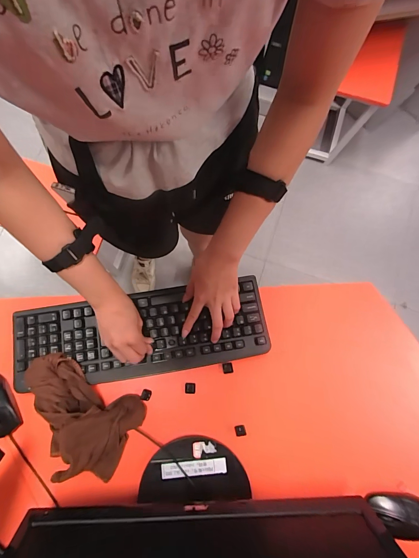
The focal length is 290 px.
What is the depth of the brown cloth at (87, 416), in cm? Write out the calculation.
Endpoints: (61, 353), (61, 482)
Actual size ≈ 20.1 cm
Size in the image = 482 - 353 = 129 px
Distance = focal length * actual size / size in the image = 290 * 20.1 / 129 = 45.2 cm
